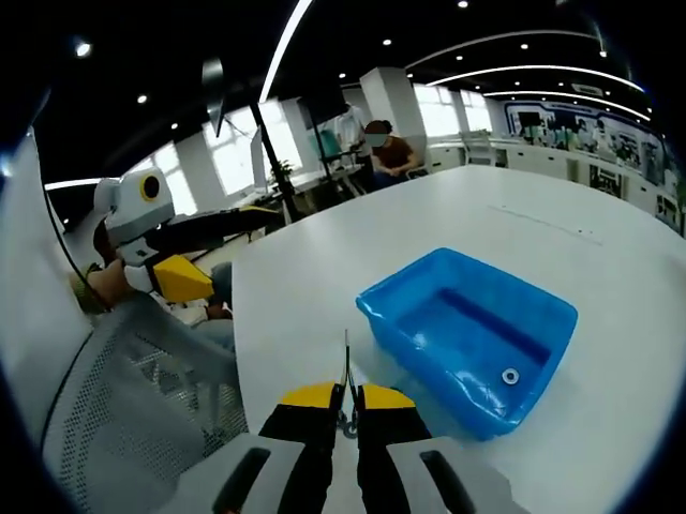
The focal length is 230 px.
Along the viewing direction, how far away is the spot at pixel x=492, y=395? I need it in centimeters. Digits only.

12.9

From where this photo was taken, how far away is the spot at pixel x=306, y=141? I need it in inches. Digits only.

147.8

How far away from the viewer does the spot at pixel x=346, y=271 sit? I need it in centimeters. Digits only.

35.5

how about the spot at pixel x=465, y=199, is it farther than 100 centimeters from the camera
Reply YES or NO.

NO

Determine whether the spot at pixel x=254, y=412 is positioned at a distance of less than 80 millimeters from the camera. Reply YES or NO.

NO

